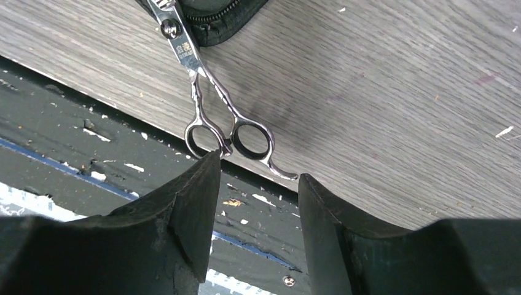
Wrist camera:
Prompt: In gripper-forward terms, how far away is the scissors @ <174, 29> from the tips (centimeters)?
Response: 4.0 cm

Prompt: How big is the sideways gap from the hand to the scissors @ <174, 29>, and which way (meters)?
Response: left by 0.038 m

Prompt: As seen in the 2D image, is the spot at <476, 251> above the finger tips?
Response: no

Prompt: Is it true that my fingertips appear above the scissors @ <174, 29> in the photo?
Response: no

